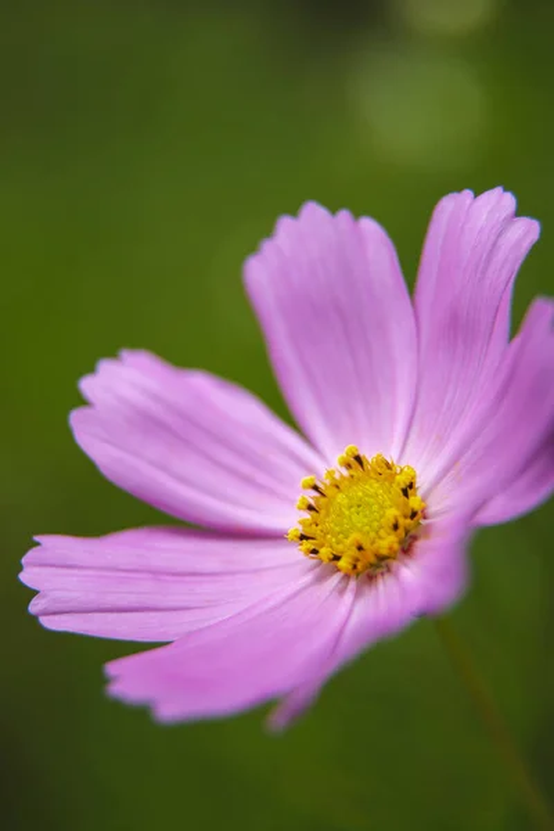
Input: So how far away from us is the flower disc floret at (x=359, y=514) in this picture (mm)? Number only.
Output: 160
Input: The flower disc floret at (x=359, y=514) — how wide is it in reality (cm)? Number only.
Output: 1.4
